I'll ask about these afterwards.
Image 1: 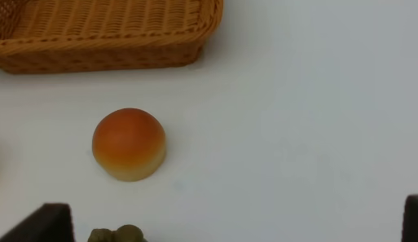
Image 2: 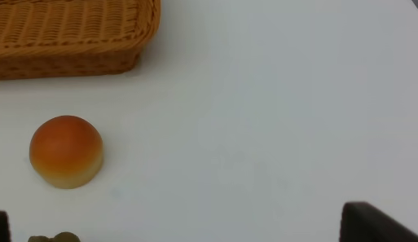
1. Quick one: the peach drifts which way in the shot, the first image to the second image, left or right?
left
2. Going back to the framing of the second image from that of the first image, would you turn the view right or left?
right
